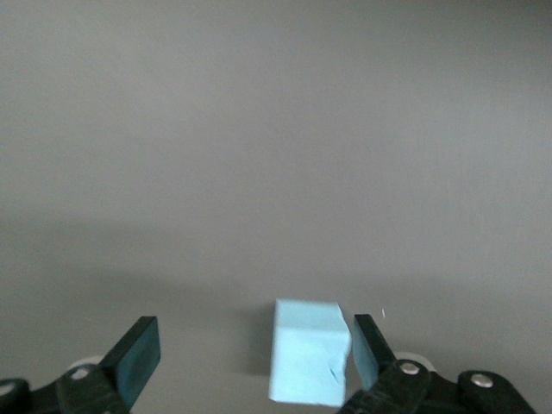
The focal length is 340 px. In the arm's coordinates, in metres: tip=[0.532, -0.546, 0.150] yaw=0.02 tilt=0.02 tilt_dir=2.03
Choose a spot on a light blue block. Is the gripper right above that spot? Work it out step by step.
Light blue block: pixel (311, 342)
Spot straight below the gripper: (269, 265)
Gap right in the picture ~ 0.036 m
Gap up in the picture ~ -0.055 m
Picture right, in the arm's axes = (cos(yaw), sin(yaw)) = (cos(0.02), sin(0.02)) = (1.000, 0.020)
Picture up, in the arm's axes = (-sin(yaw), cos(yaw)) = (-0.020, 1.000)
Move = gap right * picture right + gap up * picture up = 0.036 * (1.000, 0.020) + (-0.055) * (-0.020, 1.000) = (0.037, -0.054) m
New position = tip + move = (0.532, -0.546) + (0.037, -0.054) = (0.569, -0.600) m
Length of the move = sqrt(0.037**2 + (-0.054)**2) = 0.065 m
Lined up (within 0.02 m)? 0.065 >= 0.02, so no
